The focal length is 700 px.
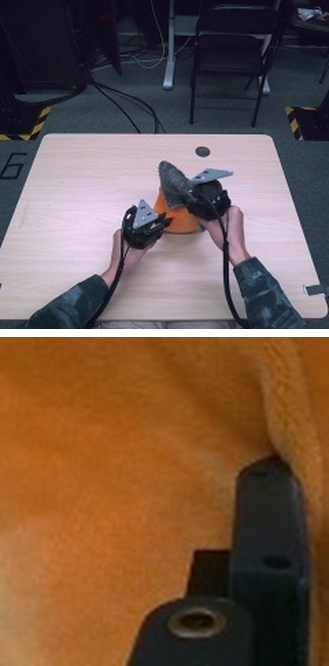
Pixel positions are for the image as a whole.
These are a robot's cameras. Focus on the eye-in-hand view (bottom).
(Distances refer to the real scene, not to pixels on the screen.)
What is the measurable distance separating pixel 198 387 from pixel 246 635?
46 millimetres

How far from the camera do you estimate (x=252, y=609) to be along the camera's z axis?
0.078 meters

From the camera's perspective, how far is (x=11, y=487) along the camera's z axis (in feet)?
0.440

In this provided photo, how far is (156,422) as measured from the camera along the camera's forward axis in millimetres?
111

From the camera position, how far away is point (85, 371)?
12.6 cm

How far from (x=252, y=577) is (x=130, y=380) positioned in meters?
0.058

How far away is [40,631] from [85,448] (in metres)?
0.033

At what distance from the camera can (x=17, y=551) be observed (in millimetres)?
125

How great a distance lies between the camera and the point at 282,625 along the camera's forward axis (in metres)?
0.078

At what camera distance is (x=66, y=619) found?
0.387 ft

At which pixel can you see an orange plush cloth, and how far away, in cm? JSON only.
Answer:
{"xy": [236, 338], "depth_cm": 11.6}

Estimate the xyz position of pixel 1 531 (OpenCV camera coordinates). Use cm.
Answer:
(-2.9, 0.5, 13.4)

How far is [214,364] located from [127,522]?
0.098 feet

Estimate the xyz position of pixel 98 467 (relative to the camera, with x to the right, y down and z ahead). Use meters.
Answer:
(-0.011, -0.006, 0.121)

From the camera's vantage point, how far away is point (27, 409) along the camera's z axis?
131 millimetres
